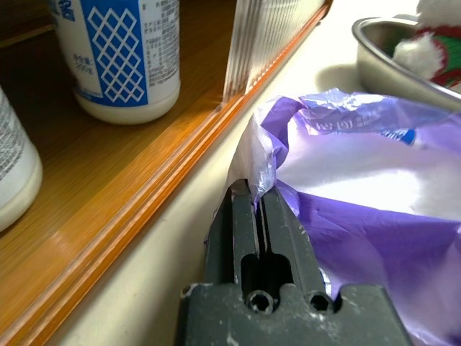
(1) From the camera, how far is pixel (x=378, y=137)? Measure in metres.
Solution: ~0.138m
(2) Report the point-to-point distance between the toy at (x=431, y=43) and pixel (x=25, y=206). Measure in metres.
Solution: ~0.260m
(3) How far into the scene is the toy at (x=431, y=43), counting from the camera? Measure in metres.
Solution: ~0.196m
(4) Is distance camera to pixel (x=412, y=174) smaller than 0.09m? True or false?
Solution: false
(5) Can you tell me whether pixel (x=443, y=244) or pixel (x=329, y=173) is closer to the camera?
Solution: pixel (x=443, y=244)
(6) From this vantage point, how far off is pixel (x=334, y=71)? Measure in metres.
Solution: ~0.265m
